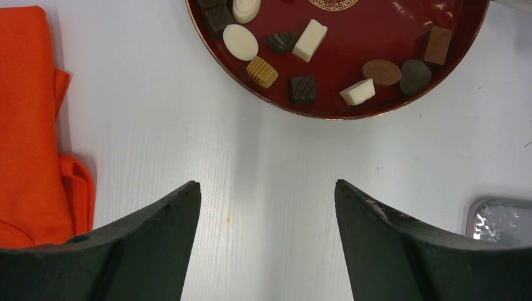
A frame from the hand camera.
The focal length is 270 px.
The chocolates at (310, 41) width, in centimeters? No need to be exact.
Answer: 2 centimeters
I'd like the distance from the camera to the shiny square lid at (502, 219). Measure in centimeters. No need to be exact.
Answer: 29 centimeters
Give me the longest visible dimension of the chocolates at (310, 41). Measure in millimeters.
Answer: 37 millimeters
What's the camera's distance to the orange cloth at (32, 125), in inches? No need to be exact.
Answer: 10 inches
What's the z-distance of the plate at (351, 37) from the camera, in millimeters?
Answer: 280 millimeters
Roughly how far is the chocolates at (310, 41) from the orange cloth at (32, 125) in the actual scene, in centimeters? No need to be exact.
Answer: 28 centimeters
